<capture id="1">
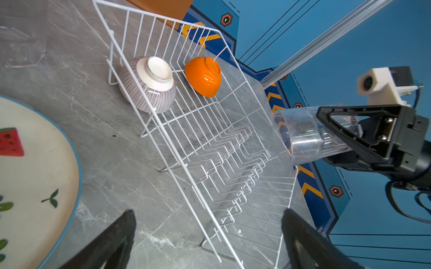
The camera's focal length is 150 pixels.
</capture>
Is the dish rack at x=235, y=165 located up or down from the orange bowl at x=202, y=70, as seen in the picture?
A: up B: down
B
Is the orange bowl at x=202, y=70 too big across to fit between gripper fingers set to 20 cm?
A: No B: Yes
A
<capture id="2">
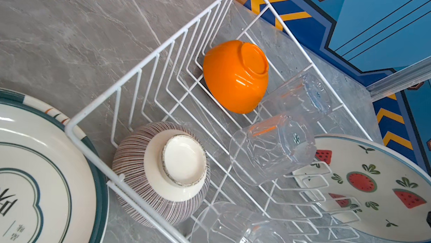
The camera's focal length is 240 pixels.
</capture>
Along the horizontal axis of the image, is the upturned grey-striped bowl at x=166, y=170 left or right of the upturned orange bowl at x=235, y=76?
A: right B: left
B
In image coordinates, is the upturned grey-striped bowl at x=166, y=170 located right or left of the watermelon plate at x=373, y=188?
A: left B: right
A
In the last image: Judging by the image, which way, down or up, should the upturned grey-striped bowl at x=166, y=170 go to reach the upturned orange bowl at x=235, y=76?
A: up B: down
A
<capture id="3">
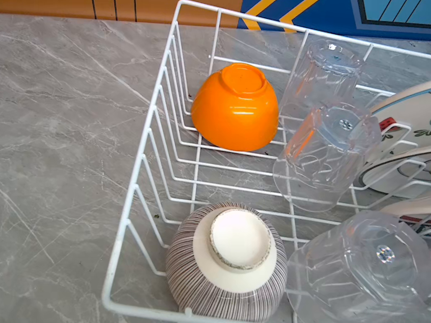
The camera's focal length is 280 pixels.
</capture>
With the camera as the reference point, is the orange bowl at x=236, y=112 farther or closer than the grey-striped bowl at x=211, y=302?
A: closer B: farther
B
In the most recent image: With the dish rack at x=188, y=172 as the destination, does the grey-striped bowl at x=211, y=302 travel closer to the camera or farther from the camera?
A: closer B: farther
B
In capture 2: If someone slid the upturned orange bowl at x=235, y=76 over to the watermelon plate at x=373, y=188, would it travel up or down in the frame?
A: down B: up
A
